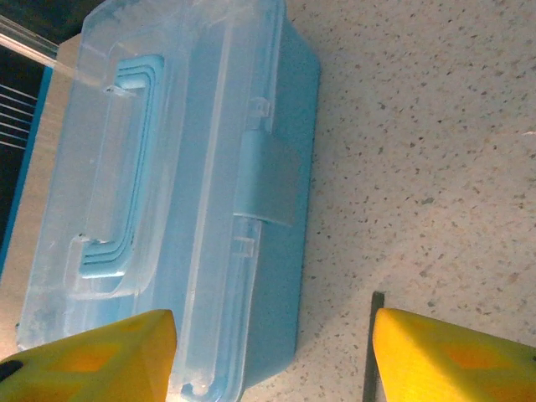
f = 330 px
Prompt: Is the lid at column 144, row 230 beyond where the jaws end up after a 15 centimeters advance along their pointing direction?
Response: No.

Prompt: The lid, left of the hand or right of it?
Response: Left.

